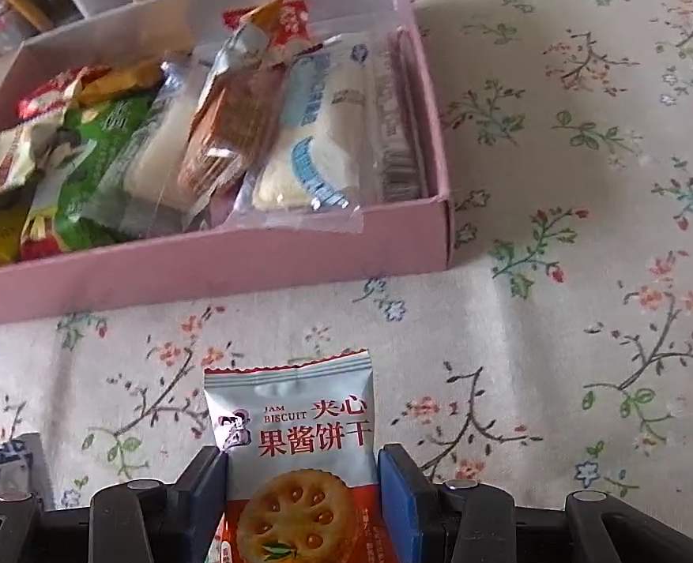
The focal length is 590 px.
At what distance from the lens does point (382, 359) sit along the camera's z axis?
0.713 ft

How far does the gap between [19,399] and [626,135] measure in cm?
30.7

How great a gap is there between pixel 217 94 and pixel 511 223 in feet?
0.43

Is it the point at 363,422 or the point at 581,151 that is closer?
the point at 363,422

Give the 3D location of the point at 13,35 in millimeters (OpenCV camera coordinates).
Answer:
(-706, -549, 1051)

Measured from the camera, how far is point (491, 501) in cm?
8.8

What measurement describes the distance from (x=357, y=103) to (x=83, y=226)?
12.2 cm

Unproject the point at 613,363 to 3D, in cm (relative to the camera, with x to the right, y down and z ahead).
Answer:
(9.8, 2.9, 19.8)

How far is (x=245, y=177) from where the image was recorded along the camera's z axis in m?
0.22

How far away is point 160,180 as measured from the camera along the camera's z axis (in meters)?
0.24

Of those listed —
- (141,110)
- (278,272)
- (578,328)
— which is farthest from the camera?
(141,110)

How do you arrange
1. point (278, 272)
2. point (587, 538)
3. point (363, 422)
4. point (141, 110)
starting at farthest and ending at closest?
point (141, 110)
point (278, 272)
point (363, 422)
point (587, 538)

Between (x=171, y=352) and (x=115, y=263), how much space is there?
0.04 meters

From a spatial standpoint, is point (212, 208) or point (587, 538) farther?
point (212, 208)

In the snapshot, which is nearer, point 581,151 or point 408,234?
point 408,234

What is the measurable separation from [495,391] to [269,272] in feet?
0.32

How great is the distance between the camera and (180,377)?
229mm

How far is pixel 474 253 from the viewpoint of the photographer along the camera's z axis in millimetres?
233

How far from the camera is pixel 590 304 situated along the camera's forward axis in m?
0.21

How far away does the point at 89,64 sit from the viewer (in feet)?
1.12

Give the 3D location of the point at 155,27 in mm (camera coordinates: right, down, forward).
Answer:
(-116, -160, 329)

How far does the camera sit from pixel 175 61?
28.9cm

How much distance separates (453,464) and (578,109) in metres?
0.18
